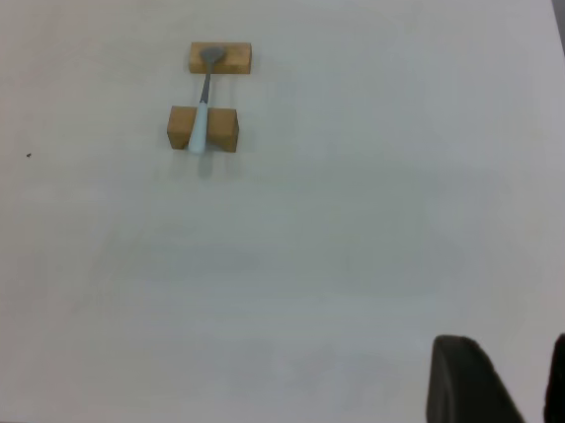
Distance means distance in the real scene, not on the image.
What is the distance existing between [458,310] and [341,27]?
0.33m

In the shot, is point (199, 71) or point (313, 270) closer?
point (313, 270)

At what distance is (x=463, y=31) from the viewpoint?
644mm

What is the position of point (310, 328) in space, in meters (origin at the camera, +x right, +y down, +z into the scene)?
(0.023, 0.095, 0.485)

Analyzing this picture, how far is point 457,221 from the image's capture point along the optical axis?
0.53 metres

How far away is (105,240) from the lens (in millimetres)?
528

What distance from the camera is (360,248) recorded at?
0.52 metres

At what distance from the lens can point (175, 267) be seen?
0.51 meters

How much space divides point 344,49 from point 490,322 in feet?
1.03

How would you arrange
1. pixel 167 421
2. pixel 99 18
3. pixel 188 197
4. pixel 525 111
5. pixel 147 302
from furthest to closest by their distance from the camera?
pixel 99 18
pixel 525 111
pixel 188 197
pixel 147 302
pixel 167 421

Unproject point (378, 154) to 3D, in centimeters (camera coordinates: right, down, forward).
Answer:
(9.1, -5.4, 56.8)

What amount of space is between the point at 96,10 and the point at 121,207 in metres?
0.26

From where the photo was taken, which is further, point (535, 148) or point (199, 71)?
point (199, 71)

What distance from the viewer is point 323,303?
496 millimetres

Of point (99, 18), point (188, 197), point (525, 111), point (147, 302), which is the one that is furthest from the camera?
point (99, 18)

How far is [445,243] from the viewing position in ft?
1.71

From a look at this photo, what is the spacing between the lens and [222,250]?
521 mm

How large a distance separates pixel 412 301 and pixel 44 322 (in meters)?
0.30

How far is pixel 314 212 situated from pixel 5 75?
0.36m

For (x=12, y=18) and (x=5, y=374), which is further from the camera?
(x=12, y=18)

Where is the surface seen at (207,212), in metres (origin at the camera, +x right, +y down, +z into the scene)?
(-0.067, 0.001, 0.540)

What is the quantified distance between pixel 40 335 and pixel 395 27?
46.4 cm

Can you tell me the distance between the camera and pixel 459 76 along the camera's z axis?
0.61 meters
